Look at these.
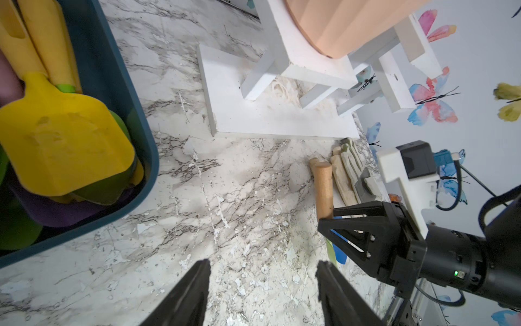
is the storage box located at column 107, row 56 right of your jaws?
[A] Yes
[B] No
B
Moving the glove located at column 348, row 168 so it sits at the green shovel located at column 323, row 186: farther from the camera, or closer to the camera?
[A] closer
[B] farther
A
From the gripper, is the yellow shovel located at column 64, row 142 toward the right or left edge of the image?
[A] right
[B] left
B
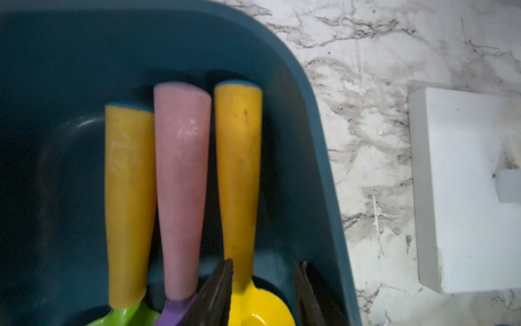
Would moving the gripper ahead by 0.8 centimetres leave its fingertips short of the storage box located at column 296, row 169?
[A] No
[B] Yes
B
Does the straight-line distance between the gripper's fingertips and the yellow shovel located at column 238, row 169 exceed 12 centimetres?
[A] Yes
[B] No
B
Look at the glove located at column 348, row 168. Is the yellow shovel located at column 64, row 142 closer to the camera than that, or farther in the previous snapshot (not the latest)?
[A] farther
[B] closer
B
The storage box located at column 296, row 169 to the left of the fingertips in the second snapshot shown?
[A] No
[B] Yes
A
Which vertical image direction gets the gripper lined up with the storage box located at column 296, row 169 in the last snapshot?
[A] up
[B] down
A
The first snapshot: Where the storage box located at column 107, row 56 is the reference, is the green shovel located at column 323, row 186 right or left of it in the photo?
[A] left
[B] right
B
